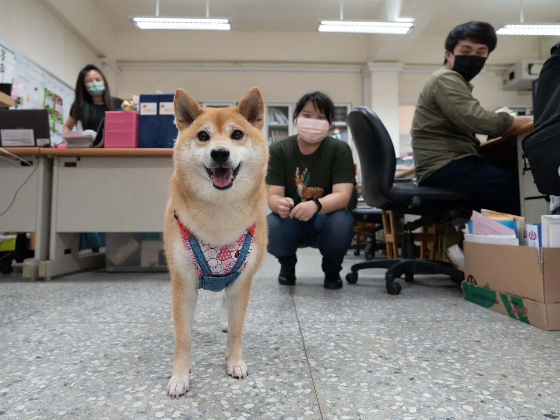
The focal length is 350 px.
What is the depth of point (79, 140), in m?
2.54
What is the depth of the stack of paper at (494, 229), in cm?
161.9
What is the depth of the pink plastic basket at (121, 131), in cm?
252.9
